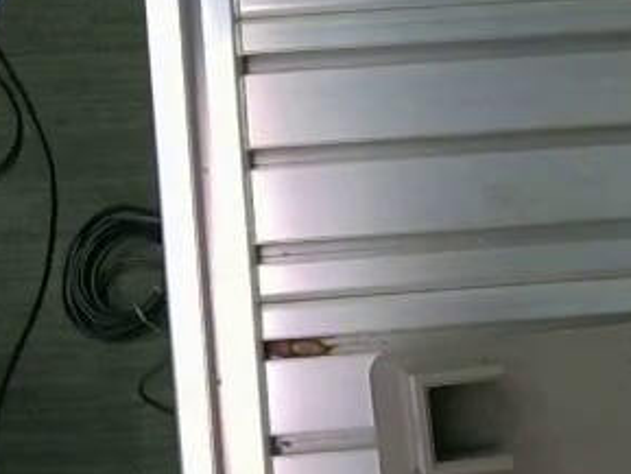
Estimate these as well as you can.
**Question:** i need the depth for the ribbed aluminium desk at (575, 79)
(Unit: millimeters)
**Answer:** 368 millimeters, roughly.

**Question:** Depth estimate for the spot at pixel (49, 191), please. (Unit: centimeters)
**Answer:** I'd say 122.2 centimeters.

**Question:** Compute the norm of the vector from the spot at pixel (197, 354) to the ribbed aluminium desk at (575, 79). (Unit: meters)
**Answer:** 0.195 meters

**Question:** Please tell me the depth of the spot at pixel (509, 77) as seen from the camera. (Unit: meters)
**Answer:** Depth: 0.369 meters.

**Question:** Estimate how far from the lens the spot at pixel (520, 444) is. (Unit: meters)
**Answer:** About 0.344 meters from the camera.

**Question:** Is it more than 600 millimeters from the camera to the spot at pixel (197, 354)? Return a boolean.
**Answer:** False

